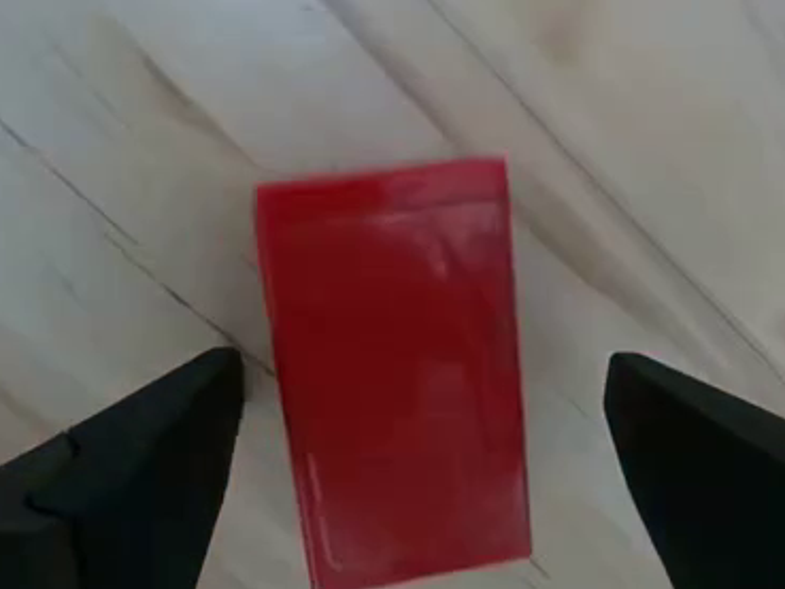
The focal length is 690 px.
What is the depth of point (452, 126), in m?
0.111
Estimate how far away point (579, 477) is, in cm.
12.6
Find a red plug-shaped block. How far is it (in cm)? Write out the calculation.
Location: (386, 243)
Edge pixels: (378, 173), (425, 574)
Apparent size = √((425 - 378)² + (574 - 173)²) = 404 px
True size ≈ 6.3 cm
Depth = focal length · true size / apparent size = 690 · 6.3 / 404 = 10.8 cm
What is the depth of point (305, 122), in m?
0.107
